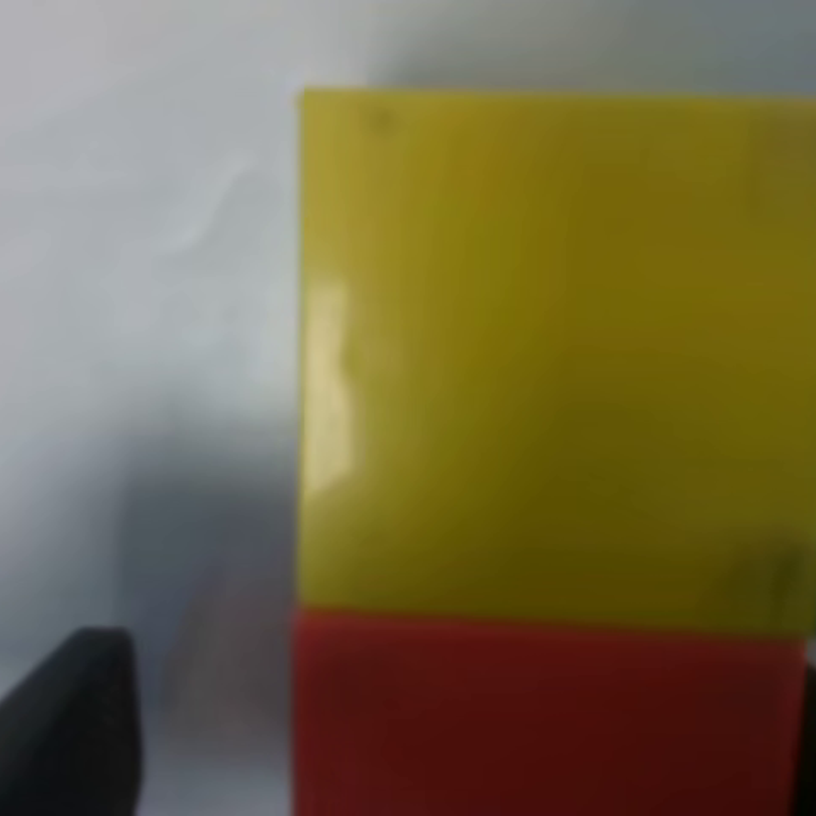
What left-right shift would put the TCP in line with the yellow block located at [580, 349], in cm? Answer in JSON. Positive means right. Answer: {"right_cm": 1.2}
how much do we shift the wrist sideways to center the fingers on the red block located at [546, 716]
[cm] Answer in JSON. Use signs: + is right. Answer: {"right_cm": 1.1}
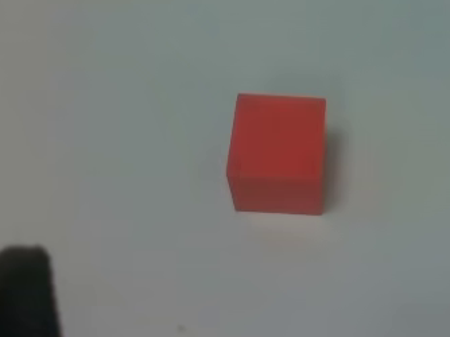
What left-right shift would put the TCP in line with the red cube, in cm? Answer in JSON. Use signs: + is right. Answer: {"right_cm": -1.0}
